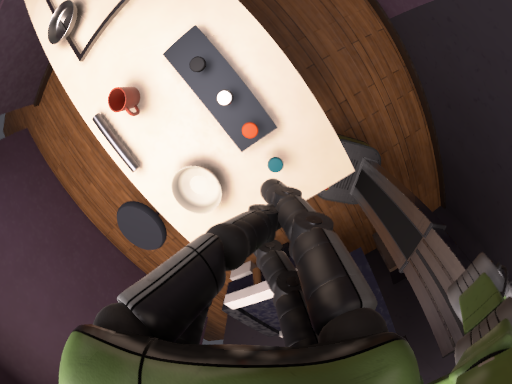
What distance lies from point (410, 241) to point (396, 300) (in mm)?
1190

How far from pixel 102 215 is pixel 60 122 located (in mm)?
1234

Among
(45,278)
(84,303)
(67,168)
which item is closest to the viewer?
(45,278)

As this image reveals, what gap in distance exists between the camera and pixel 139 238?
4.426ft

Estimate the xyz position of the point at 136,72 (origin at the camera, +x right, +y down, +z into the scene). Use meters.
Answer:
(-0.377, -0.377, 0.481)

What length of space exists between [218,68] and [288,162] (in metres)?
0.342

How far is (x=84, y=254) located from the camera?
1722 mm

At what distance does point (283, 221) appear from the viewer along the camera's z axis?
95mm

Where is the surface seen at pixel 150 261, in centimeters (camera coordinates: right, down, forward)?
(-135.2, 89.0, 224.2)

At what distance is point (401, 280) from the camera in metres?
1.456

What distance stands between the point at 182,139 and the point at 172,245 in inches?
70.65

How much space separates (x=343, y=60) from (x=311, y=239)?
1.561m

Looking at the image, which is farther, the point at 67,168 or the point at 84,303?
the point at 67,168

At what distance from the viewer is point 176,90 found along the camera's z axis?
0.514m

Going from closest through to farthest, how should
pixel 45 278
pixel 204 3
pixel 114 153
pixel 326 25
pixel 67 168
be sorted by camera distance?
pixel 204 3 → pixel 114 153 → pixel 326 25 → pixel 45 278 → pixel 67 168

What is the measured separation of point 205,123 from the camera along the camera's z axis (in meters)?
0.561

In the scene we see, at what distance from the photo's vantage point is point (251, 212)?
96 mm

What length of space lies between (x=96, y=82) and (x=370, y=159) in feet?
5.095

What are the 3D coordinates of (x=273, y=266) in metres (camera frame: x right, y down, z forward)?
(0.010, 0.042, 0.108)

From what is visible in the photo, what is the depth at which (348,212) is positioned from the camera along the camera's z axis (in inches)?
68.34

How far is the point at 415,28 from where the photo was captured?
2.311 feet

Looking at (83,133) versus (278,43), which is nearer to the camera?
(278,43)
